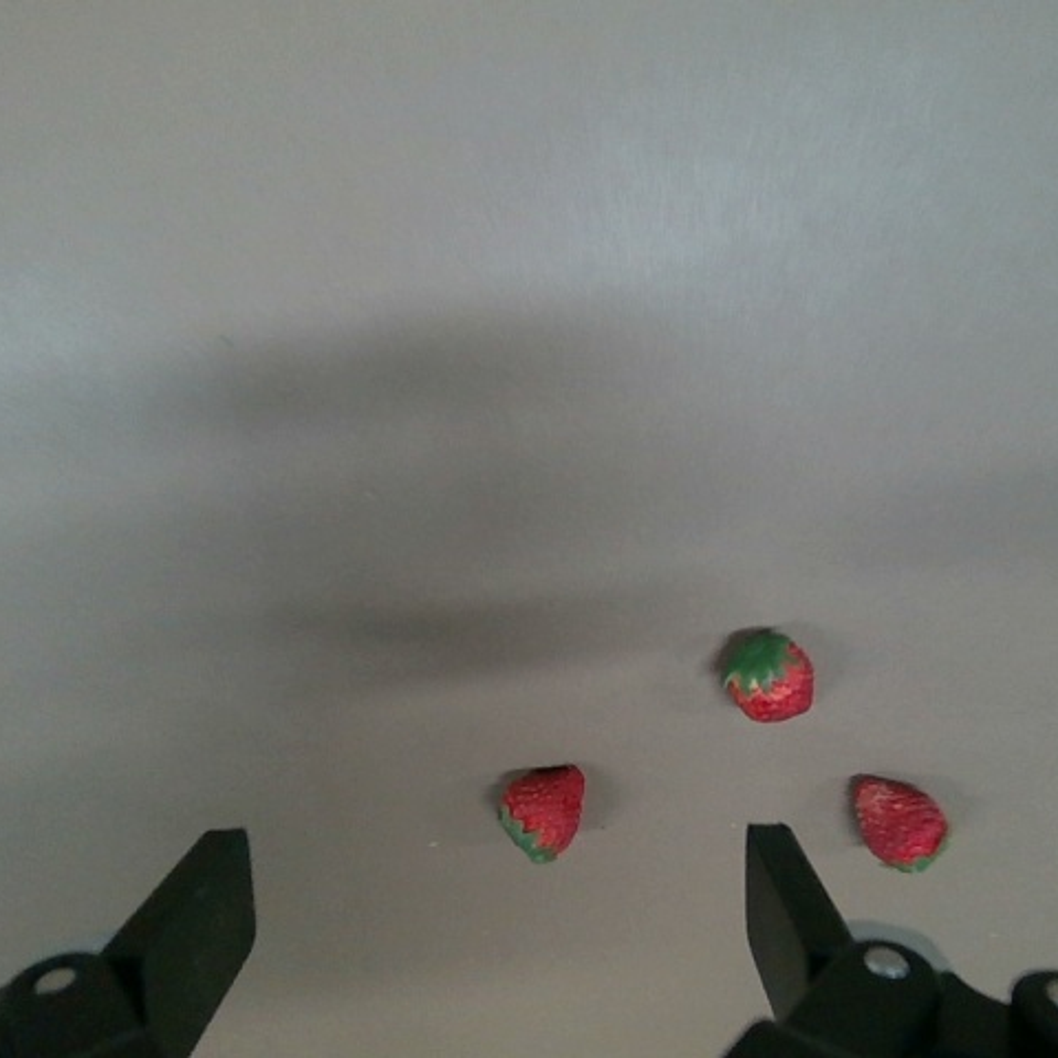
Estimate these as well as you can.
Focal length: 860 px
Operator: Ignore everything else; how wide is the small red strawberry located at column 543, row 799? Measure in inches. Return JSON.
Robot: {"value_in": 1.2}
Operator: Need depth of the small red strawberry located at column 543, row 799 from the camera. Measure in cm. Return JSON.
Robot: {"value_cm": 33.0}
